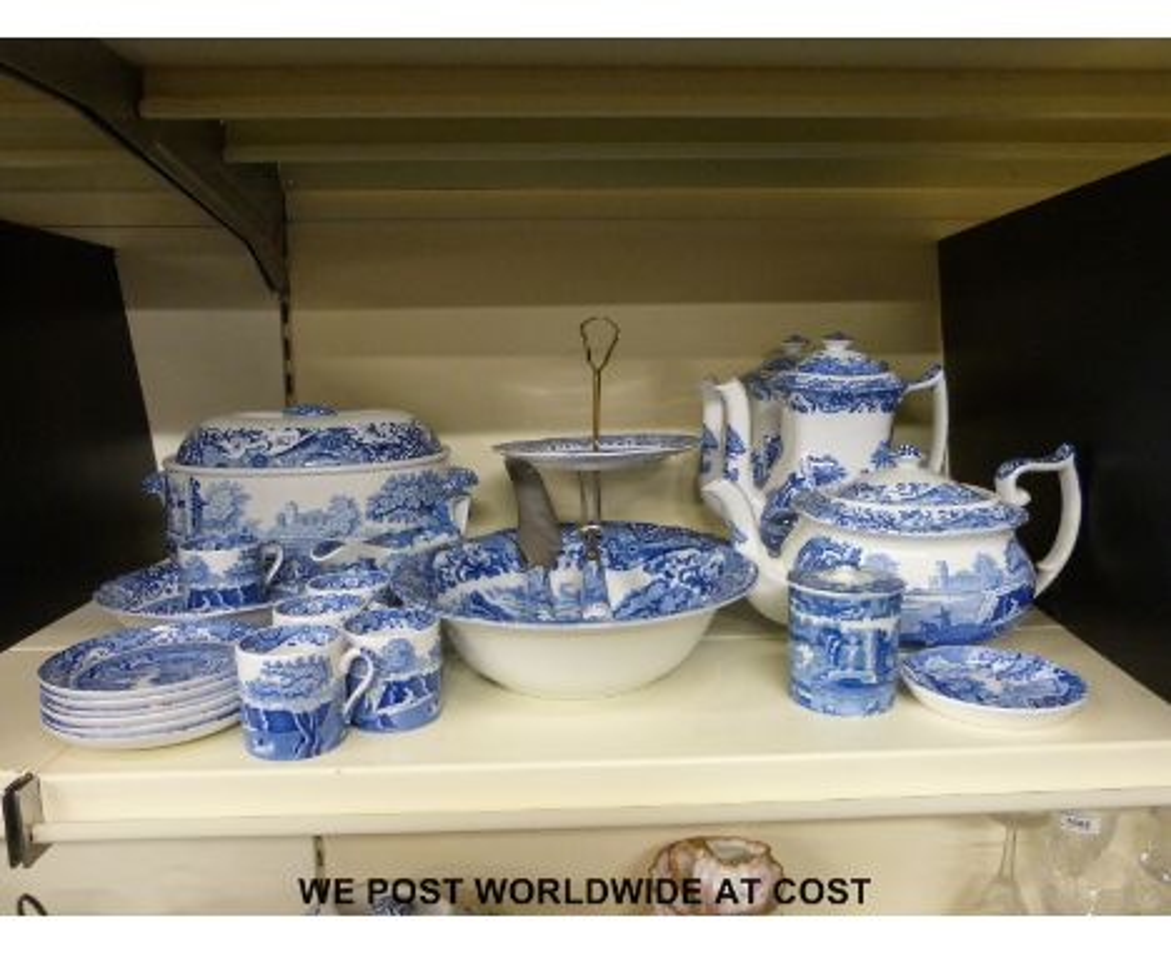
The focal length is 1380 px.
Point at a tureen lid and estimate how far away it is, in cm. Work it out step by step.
Location: (309, 439)
Opposite edges: (181, 446), (434, 434)
Size in the image = √((434 − 181)² + (446 − 434)²) = 253 px
Real size ≈ 17.9 cm
Distance from the camera = focal length × real size / size in the image = 1380 × 17.9 / 253 = 97.6 cm
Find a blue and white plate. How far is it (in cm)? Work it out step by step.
Location: (146, 661)
Opposite edges: (41, 679), (253, 629)
Size in the image = √((253 − 41)² + (679 − 629)²) = 218 px
Real size ≈ 13.6 cm
Distance from the camera = focal length × real size / size in the image = 1380 × 13.6 / 218 = 86.1 cm
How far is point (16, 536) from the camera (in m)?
0.967
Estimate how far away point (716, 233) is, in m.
1.146
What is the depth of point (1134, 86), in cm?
88.8
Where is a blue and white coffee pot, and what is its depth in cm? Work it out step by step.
Location: (809, 429)
Opposite edges: (701, 469), (944, 379)
Size in the image = √((944 − 701)² + (469 − 379)²) = 259 px
Real size ≈ 18.3 cm
Distance from the camera = focal length × real size / size in the image = 1380 × 18.3 / 259 = 97.5 cm
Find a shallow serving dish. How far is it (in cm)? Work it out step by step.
Location: (549, 606)
Opposite edges: (399, 596), (746, 591)
Size in the image = √((746 − 399)² + (596 − 591)²) = 347 px
Real size ≈ 22.3 cm
Distance from the camera = focal length × real size / size in the image = 1380 × 22.3 / 347 = 88.7 cm
